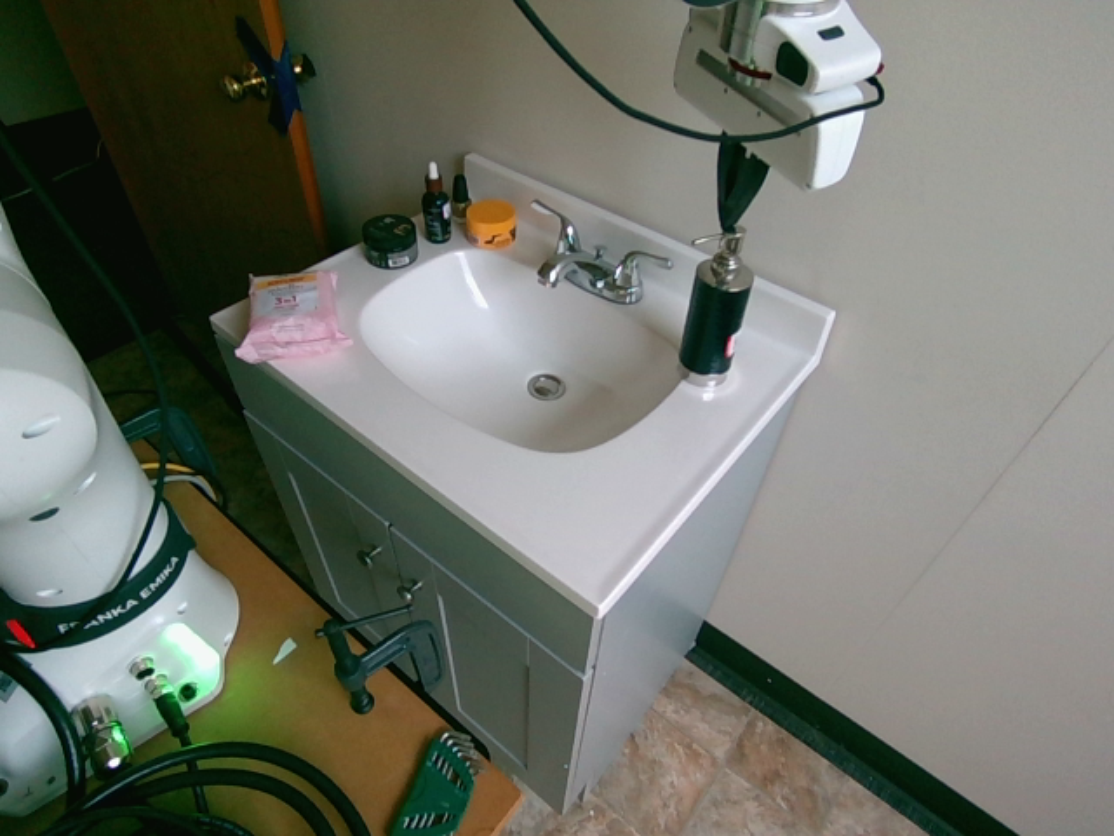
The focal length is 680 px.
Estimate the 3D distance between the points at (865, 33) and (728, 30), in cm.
9.9
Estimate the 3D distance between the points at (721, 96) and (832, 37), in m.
0.121
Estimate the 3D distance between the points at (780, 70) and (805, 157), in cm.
6.8
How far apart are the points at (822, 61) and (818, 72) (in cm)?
0.7
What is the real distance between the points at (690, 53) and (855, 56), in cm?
17.2
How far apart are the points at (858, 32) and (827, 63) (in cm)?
4.7
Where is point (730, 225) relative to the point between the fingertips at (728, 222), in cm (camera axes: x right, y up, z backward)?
-0.1, -0.6, 0.9
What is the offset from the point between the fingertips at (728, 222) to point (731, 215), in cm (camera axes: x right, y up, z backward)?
-0.3, 0.0, 2.4
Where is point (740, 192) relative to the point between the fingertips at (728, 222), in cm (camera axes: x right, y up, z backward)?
-0.1, 1.3, 4.9
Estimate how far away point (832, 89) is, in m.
0.496
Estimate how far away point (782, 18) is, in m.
0.491
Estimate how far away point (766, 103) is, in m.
0.554
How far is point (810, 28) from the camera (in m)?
0.490
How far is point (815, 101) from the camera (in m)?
0.501
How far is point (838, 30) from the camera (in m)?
0.491
